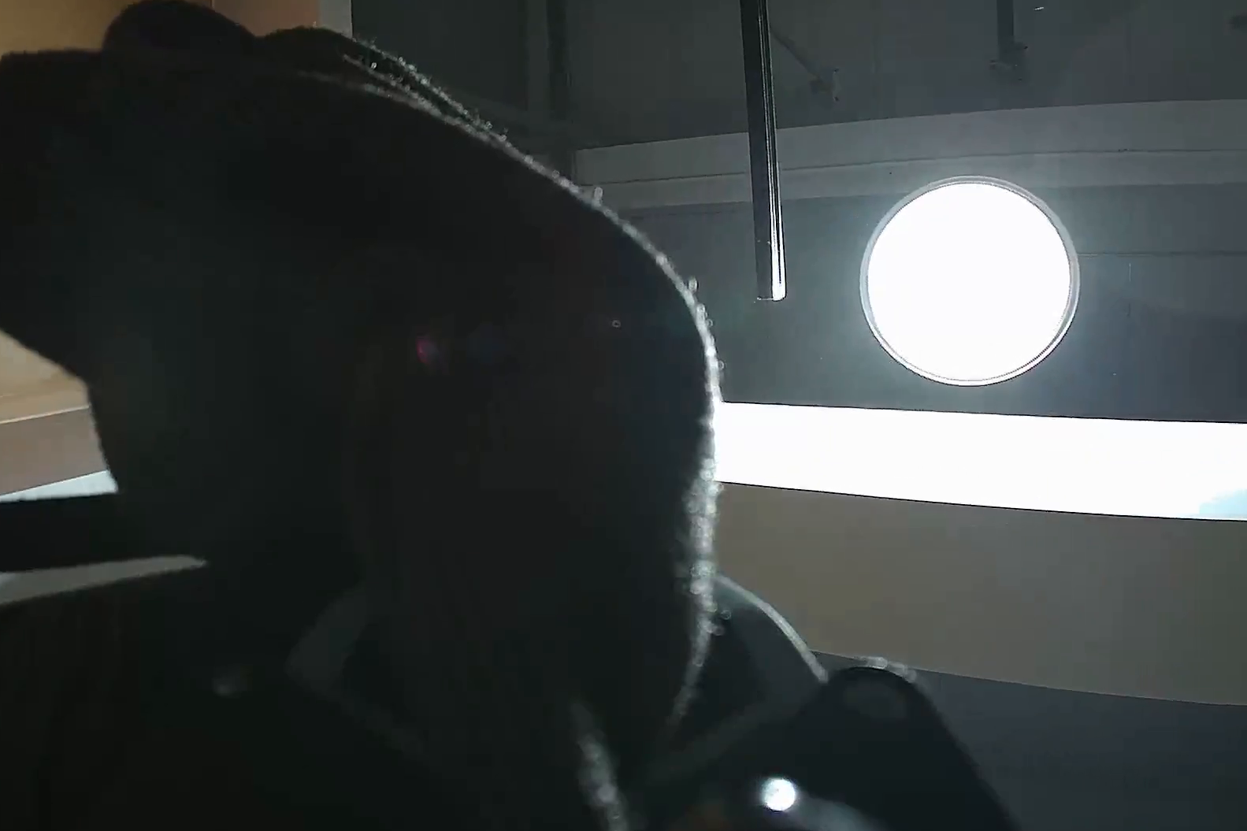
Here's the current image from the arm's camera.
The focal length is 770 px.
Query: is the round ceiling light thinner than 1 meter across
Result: yes
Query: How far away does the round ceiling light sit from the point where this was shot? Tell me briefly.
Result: Maybe 1.56 meters.
